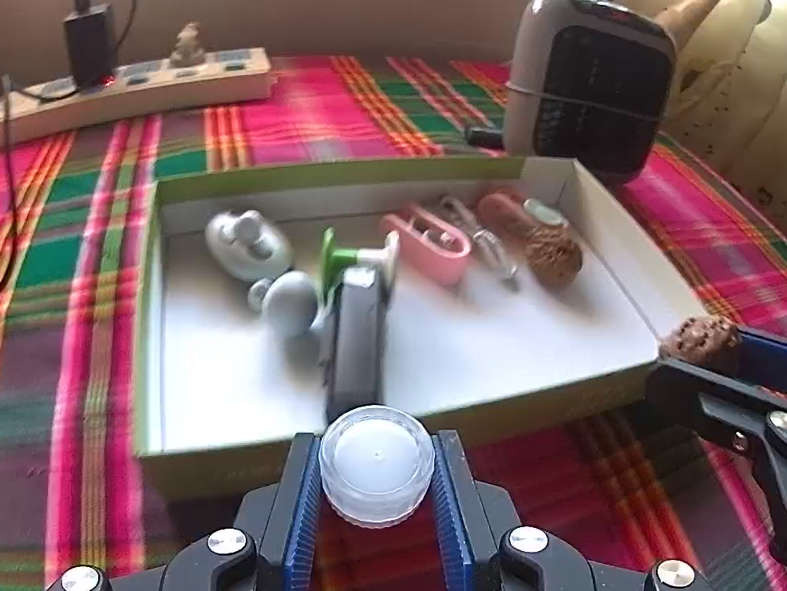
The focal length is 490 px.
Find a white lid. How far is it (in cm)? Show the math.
Location: (377, 471)
Edges: (377, 406), (377, 528)
Apparent size = 528 - 406 = 122 px
Actual size ~ 3.0 cm
Distance from the camera = focal length * actual size / apparent size = 490 * 3.0 / 122 = 12.0 cm
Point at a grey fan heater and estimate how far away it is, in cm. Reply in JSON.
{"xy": [588, 91], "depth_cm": 27.2}
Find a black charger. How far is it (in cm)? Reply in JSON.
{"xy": [90, 47], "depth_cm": 30.4}
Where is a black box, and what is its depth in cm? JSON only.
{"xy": [357, 347], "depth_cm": 16.7}
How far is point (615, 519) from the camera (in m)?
0.16
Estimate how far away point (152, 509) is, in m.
0.15
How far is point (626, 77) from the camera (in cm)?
26.3
